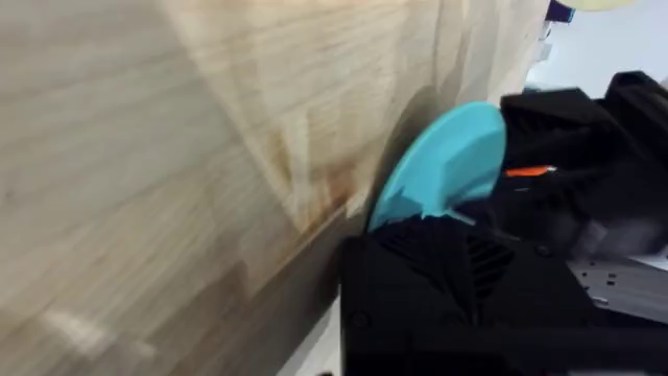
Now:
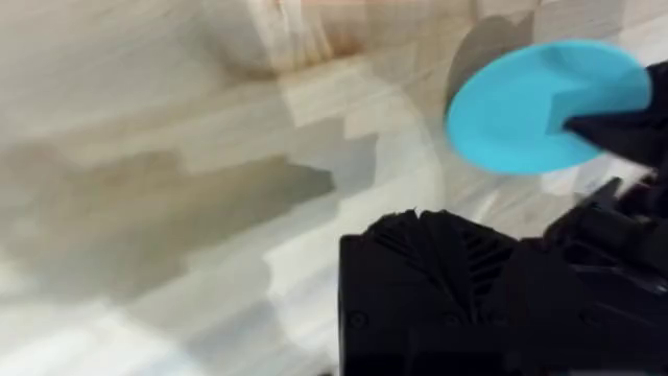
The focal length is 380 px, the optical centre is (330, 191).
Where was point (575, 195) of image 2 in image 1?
hidden
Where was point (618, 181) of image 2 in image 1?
[473, 201]
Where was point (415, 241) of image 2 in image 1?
on the gripper
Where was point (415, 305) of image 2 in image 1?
on the gripper
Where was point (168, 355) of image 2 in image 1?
out of view
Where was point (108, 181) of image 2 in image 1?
out of view
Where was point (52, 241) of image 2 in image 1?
out of view
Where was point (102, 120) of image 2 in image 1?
out of view
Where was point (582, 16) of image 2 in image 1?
[474, 88]
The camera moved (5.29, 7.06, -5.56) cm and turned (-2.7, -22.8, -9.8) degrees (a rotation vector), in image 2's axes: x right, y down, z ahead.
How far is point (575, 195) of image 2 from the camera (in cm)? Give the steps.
In image 1: hidden, so can't triangulate
Depth: about 51.6 cm
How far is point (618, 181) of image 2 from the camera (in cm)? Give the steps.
In image 1: (473, 201)
Lens distortion: small
Without the rotation = (473, 201) rotated by (2.7, 22.8, 9.8) degrees = (684, 230)
Disparity in x = 684 - 618 = 66 px
Pixels from centre = 684 - 330 = 354 px
Depth = (focal length * move right - pixels from centre * move ahead) / disparity = (380 * 5.29 - 354 * (-5.56)) / 66 = (2010.2 - (-1968.24)) / 66 = 3978.44 / 66 = 60.3 cm
